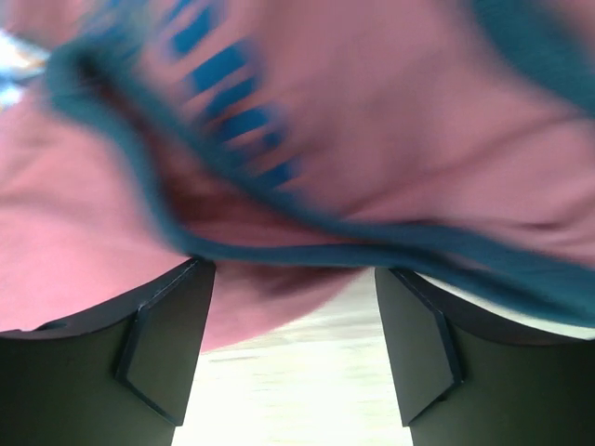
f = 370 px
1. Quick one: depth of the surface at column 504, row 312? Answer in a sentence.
The depth at the surface at column 504, row 312 is 14.0 centimeters.
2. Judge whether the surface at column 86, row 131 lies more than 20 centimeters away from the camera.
no
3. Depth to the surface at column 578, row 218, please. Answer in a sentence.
Along the camera's viewing axis, the surface at column 578, row 218 is 11.7 centimeters out.
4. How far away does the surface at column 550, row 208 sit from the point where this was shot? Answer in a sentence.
The distance from the camera to the surface at column 550, row 208 comes out to 11.7 centimeters.
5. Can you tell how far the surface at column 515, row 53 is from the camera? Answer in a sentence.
Looking through the camera, the surface at column 515, row 53 is about 10.7 centimeters away.
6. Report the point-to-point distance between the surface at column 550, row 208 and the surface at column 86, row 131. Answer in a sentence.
distance from the surface at column 550, row 208 to the surface at column 86, row 131 is roughly 17.4 centimeters
